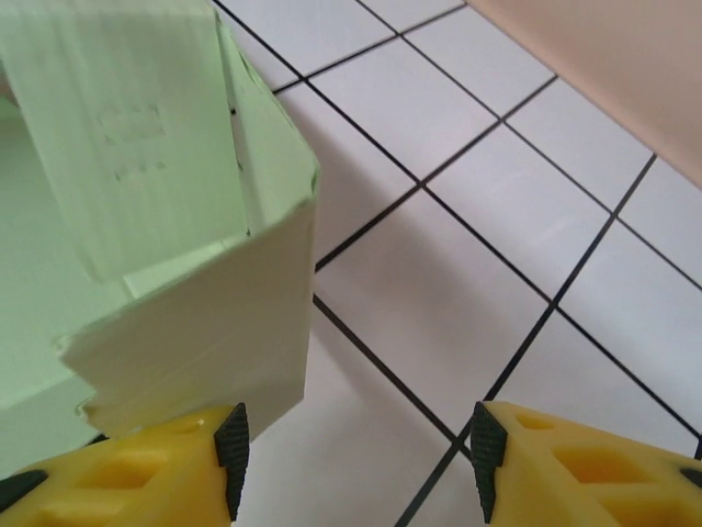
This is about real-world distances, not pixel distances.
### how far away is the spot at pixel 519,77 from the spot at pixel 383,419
approximately 28.9 cm

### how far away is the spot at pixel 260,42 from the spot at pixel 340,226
approximately 14.3 cm

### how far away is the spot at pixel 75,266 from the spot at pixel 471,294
approximately 18.3 cm

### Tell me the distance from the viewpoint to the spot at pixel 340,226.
approximately 22.3 cm

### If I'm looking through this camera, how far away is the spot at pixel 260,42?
approximately 27.4 cm

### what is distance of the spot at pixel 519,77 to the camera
approximately 33.7 cm

